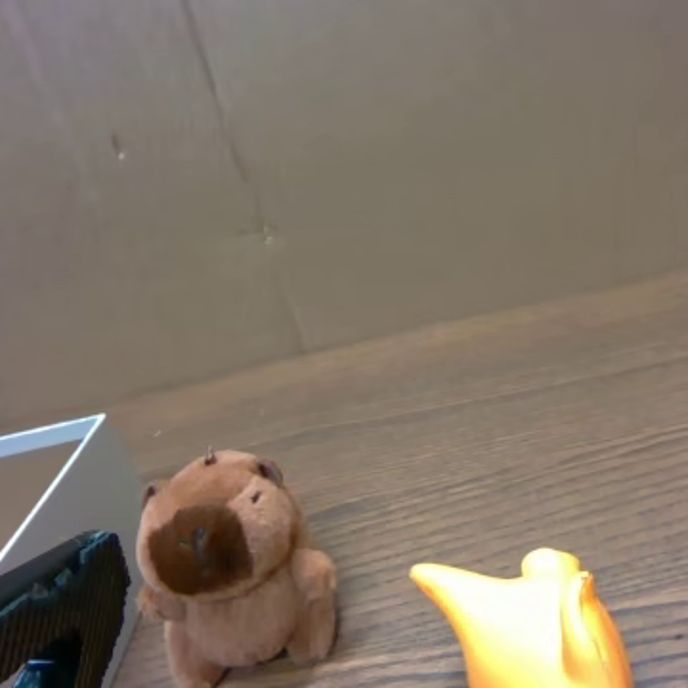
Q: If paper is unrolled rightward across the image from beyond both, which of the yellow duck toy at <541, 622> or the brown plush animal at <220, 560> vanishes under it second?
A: The yellow duck toy.
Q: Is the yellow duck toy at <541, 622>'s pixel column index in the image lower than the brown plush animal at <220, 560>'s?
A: No.
